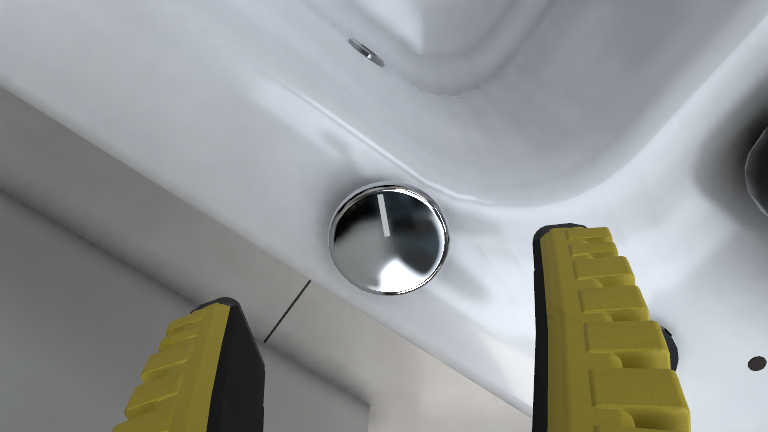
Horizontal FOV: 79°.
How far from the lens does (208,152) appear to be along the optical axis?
0.186m

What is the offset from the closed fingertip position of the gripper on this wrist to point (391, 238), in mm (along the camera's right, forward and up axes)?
(1, 40, 19)

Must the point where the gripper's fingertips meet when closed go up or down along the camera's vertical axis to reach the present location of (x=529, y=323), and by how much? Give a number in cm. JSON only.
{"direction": "down", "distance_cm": 2.1}

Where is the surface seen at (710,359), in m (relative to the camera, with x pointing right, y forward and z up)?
(0.150, 0.213, -0.066)

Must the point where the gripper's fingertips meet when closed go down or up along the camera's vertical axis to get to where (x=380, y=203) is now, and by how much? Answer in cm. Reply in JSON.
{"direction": "up", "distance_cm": 3.2}

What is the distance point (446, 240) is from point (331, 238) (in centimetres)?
4.4

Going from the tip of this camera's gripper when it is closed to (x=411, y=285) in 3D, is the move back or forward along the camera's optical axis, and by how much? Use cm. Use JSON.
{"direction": "forward", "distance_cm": 4.7}

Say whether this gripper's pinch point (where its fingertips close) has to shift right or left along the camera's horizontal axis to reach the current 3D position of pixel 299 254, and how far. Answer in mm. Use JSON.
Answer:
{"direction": "left", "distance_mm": 38}

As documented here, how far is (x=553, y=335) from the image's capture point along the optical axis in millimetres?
87

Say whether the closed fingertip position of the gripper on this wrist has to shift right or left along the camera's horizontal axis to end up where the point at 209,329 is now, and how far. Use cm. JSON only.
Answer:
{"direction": "left", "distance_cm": 4.8}

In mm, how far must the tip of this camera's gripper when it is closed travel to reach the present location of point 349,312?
530

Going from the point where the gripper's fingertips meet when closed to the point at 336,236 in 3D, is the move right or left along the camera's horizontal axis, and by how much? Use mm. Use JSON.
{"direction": "left", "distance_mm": 20}

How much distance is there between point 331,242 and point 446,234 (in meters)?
0.044

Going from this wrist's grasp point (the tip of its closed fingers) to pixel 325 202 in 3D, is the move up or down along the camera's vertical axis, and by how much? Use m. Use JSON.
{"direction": "up", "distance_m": 0.033}

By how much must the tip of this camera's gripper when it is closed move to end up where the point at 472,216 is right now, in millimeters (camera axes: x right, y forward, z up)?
(35, 54, 27)

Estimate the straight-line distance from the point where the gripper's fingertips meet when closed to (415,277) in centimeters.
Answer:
4.7

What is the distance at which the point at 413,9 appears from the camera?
39.0 cm

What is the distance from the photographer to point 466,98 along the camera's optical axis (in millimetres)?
352

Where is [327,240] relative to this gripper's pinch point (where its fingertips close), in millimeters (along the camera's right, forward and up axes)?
(-26, 60, 17)

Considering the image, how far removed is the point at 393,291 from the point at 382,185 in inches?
1.73
